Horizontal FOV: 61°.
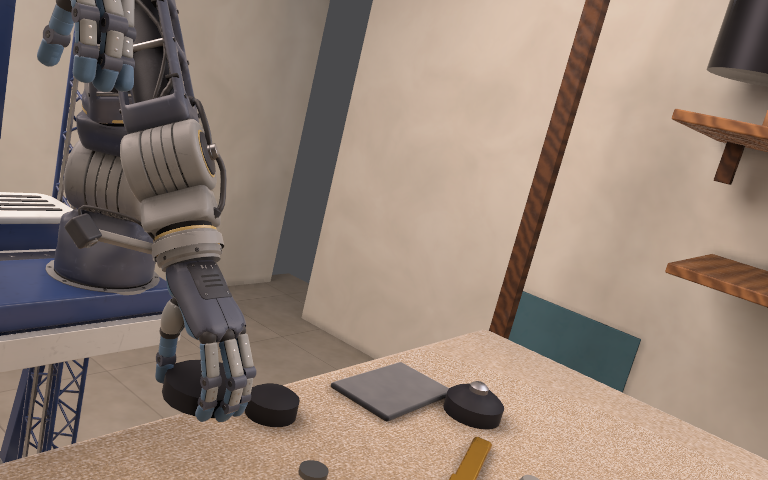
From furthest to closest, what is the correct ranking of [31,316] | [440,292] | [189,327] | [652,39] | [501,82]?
[440,292] > [501,82] > [652,39] > [31,316] > [189,327]

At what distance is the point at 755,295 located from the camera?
5.432ft

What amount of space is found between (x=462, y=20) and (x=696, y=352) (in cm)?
164.0

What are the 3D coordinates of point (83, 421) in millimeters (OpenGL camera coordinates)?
(-974, -588, -2105)

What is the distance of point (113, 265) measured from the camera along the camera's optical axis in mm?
934

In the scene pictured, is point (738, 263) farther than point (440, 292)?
No

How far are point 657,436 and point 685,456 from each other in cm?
7.1

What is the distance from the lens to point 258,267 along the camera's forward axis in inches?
150.08

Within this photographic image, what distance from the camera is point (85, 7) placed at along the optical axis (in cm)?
41.6

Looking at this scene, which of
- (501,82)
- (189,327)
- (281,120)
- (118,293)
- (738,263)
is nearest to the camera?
(189,327)

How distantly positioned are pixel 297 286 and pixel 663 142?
2.326m

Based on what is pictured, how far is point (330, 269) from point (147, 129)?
2.719m

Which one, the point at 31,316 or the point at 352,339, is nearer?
the point at 31,316

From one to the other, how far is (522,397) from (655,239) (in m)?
1.267

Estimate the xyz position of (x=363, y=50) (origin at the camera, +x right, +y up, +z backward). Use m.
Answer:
(-0.100, 0.923, -3.164)

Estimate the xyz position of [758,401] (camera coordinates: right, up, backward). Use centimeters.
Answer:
(125.5, -54.1, -217.7)

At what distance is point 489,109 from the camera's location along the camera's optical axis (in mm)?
2757

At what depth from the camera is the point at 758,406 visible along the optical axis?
217.7 cm

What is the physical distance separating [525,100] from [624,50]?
42.0 cm

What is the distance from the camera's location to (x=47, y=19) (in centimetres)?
250.5

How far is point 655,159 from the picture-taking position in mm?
2356

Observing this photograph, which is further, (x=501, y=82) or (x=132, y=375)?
(x=501, y=82)

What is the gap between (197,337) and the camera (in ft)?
1.839
